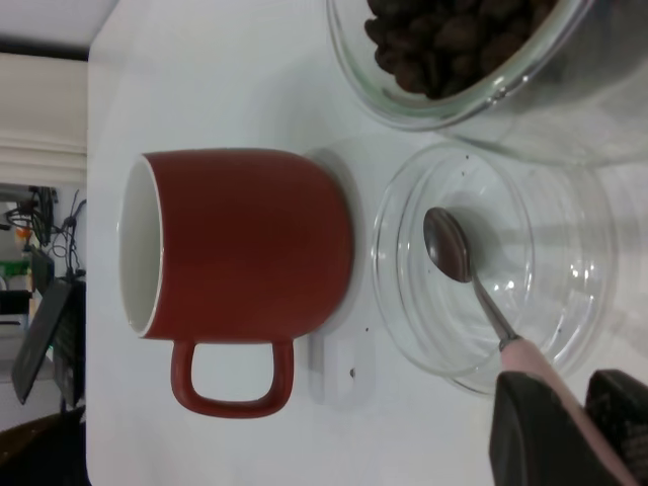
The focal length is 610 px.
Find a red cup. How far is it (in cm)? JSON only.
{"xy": [241, 232], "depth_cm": 24.9}
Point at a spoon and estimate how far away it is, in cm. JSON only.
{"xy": [447, 242], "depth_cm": 21.5}
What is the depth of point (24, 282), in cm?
226.9
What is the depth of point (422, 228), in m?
0.240
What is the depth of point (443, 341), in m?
0.230
